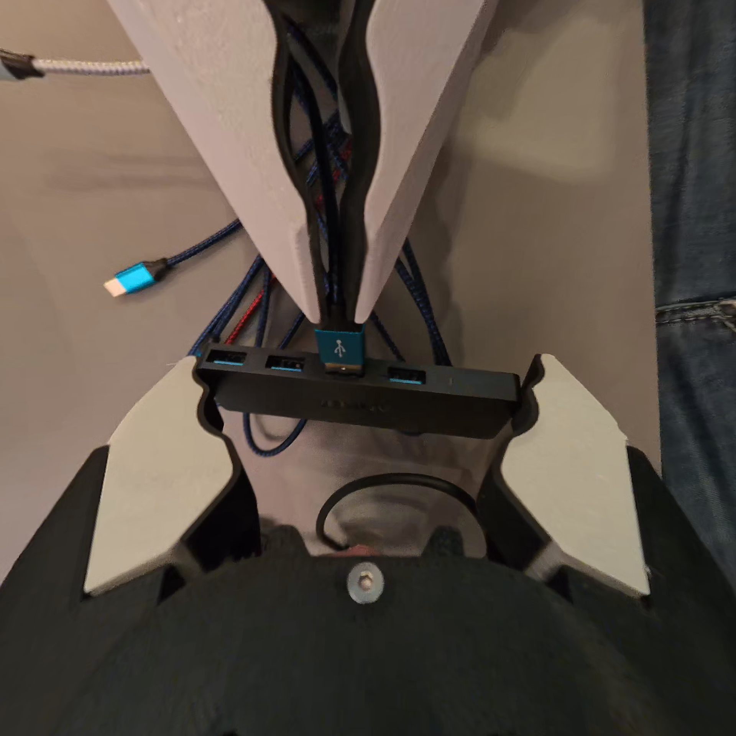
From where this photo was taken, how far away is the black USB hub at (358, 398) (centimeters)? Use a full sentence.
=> The camera sees the black USB hub at (358, 398) at a depth of 10.6 cm.
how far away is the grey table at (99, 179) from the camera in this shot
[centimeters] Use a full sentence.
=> The distance between the lens and the grey table at (99, 179) is 14.0 cm.
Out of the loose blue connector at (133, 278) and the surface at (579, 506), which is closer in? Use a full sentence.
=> When the loose blue connector at (133, 278) and the surface at (579, 506) are compared by distance to the camera, the closer is the surface at (579, 506).
